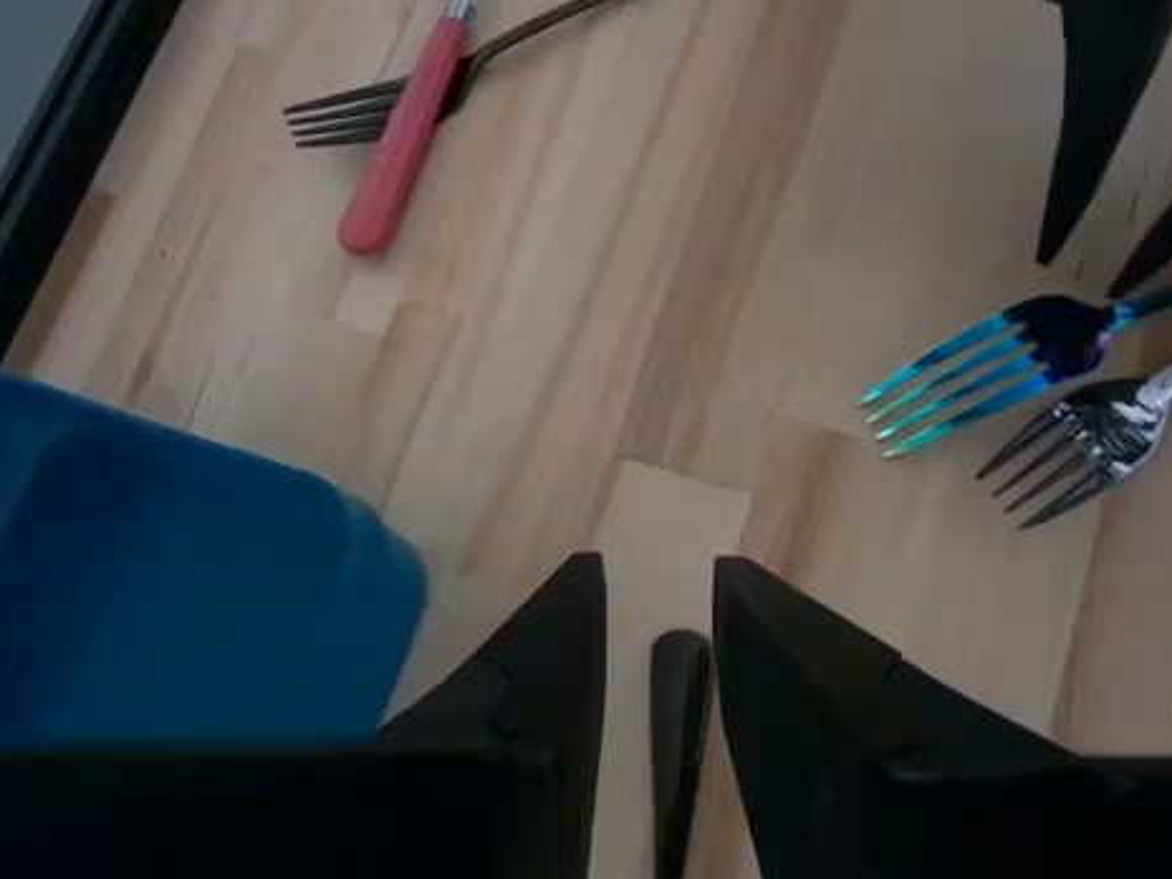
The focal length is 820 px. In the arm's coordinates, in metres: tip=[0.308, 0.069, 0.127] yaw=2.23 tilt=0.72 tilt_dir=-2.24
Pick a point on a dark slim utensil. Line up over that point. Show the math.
Dark slim utensil: pixel (680, 731)
Where the gripper would land: (738, 681)
Offset right in the picture: about -0.017 m
Offset up in the picture: about -0.014 m
Picture right, in the arm's axes = (cos(yaw), sin(yaw)) = (cos(2.23), sin(2.23)) = (-0.612, 0.790)
Picture up, in the arm's axes = (-sin(yaw), cos(yaw)) = (-0.790, -0.612)
Move = offset right * picture right + offset up * picture up = -0.017 * (-0.612, 0.790) + (-0.014) * (-0.790, -0.612) = (0.021, -0.005) m
New position = tip + move = (0.308, 0.069) + (0.021, -0.005) = (0.329, 0.064) m
Distance to move = sqrt(0.021^2 + (-0.005)^2) = 0.022 m
Lined up already (within 0.02 m)? 0.022 >= 0.02, so no
